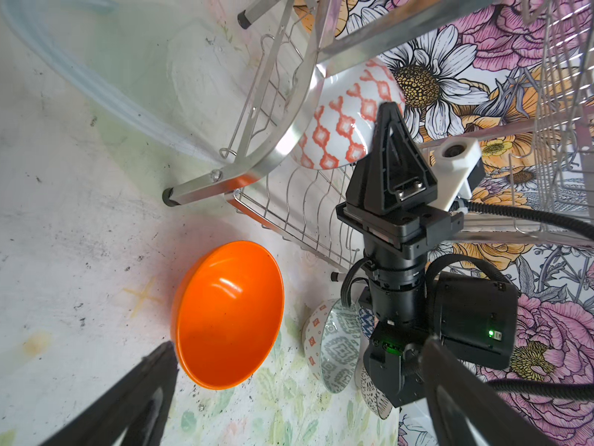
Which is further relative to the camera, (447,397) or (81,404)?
(81,404)

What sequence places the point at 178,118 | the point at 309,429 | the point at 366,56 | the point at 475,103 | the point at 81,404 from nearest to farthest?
1. the point at 366,56
2. the point at 81,404
3. the point at 178,118
4. the point at 309,429
5. the point at 475,103

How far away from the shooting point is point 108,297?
0.194 meters

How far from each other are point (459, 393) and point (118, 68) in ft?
0.930

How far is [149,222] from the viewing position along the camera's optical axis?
0.217 meters

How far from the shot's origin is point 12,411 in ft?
0.515

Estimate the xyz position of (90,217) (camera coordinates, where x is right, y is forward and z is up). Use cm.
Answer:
(-15.2, 18.6, 0.4)

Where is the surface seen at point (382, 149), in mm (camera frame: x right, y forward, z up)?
(68, 196, 55)

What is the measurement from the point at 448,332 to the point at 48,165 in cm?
33.3

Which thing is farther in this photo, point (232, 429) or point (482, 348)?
point (232, 429)

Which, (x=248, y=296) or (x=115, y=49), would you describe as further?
(x=248, y=296)

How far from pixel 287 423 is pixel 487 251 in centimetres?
80.1

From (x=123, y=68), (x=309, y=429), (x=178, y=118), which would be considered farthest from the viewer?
(x=309, y=429)

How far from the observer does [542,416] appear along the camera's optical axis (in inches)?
24.47

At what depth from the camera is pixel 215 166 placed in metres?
0.270

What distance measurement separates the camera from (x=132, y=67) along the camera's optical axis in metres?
0.209

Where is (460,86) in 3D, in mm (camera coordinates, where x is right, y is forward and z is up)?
(308, 458, 242)

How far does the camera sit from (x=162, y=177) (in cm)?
22.7

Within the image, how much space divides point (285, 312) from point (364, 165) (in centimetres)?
22.6

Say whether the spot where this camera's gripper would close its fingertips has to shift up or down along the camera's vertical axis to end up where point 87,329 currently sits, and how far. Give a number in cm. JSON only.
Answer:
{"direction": "down", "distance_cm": 2.4}

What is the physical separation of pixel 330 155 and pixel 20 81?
0.694ft

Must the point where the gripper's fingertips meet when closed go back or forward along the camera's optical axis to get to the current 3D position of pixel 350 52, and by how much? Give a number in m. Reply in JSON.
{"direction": "forward", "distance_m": 0.045}

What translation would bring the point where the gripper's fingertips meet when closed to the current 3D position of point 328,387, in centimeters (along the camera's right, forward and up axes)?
(4.1, 23.8, -15.2)

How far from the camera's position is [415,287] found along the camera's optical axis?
9.56 inches

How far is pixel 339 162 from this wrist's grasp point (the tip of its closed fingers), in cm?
15.1

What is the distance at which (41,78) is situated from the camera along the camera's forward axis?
16.7 cm

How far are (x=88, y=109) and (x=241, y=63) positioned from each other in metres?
0.178
